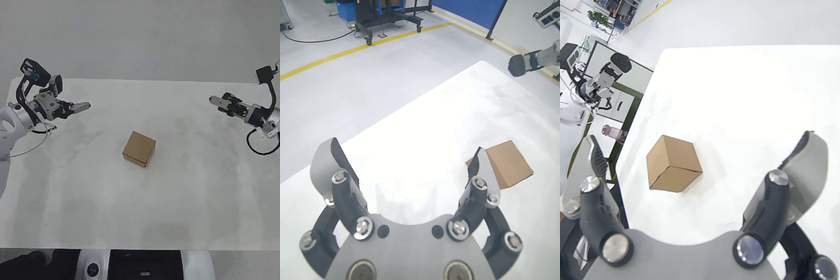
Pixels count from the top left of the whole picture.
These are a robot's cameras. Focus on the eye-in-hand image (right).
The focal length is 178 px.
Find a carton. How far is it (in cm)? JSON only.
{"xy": [673, 168], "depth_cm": 33.1}
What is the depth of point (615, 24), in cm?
535.5
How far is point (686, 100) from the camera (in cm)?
49.3
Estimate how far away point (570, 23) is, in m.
5.779
